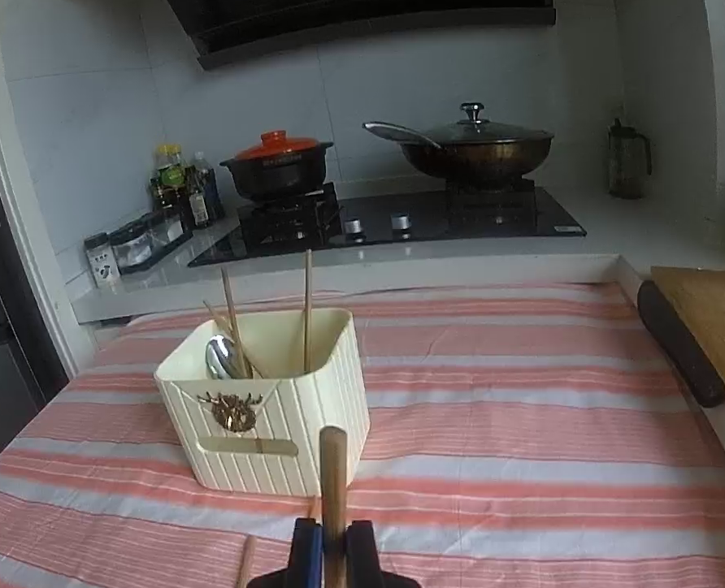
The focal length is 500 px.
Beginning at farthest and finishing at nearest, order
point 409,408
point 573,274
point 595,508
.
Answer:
point 573,274 → point 409,408 → point 595,508

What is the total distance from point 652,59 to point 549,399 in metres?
0.901

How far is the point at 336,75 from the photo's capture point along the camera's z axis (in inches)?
49.01

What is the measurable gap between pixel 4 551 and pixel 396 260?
0.682m

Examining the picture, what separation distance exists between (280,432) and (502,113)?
3.620 ft

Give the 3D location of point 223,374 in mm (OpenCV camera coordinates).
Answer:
(-139, 79, 483)

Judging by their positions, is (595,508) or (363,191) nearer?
(595,508)

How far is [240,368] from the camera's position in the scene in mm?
477

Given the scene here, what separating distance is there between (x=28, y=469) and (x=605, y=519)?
63.6cm

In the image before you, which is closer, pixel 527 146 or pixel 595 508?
pixel 595 508

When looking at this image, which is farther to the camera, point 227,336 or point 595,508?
point 227,336

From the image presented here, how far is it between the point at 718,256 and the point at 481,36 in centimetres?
79.6

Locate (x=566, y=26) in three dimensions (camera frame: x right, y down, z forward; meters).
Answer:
(0.523, -0.720, 1.089)

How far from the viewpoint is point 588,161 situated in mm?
1207

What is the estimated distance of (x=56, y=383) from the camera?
0.940 metres

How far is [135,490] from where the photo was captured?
1.450ft

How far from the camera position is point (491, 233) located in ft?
2.881

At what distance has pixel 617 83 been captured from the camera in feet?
3.652

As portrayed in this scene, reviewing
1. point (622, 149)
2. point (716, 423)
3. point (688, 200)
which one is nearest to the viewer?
point (716, 423)

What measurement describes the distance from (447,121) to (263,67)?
50.7cm

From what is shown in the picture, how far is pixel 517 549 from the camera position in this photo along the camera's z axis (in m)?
0.327

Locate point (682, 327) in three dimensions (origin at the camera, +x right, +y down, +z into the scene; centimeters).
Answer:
(36.4, 1.9, 48.6)

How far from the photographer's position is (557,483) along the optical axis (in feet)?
1.254
